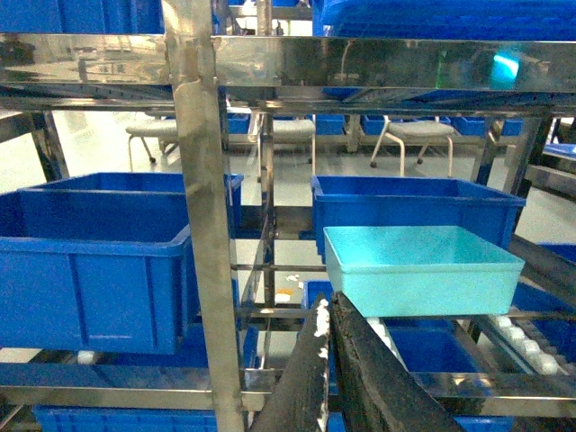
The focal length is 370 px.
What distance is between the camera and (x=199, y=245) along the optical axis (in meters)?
0.386

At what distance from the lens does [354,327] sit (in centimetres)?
8.2

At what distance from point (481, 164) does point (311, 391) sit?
1.079m

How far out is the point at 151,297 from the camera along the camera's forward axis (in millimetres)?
489

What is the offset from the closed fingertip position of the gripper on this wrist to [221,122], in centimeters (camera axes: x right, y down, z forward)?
(-7.4, -11.2, 22.0)

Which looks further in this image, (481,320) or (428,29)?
(481,320)

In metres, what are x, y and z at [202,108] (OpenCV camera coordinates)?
(-0.080, -0.099, 0.310)

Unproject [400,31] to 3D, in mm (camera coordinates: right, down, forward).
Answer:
(88, -164, 308)

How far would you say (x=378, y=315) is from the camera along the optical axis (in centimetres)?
62.8

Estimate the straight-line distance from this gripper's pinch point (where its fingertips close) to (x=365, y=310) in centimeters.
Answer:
57.0

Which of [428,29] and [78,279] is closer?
[428,29]

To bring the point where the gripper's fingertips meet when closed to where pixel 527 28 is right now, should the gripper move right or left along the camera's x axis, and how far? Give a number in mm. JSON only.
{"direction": "right", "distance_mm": 191}

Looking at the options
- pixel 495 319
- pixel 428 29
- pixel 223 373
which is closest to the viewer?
pixel 428 29

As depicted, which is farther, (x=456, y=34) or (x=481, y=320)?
(x=481, y=320)

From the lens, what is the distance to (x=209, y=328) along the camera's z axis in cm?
42.7

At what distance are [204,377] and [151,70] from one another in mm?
412

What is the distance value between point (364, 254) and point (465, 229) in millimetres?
234

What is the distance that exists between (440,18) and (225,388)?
482 millimetres

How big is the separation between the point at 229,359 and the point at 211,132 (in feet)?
0.928

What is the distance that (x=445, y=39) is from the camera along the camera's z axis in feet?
1.005

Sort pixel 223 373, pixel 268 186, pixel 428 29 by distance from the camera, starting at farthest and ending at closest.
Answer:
pixel 268 186
pixel 223 373
pixel 428 29

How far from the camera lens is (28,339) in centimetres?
52.1

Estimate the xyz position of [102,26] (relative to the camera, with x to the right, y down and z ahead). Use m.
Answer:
(-0.218, -0.222, 0.407)

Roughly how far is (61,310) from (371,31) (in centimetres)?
51.6

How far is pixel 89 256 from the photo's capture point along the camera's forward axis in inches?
18.49

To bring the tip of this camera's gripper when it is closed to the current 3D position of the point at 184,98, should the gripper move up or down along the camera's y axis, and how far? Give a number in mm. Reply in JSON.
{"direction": "up", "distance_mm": 128}

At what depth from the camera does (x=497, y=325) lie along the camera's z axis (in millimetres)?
633
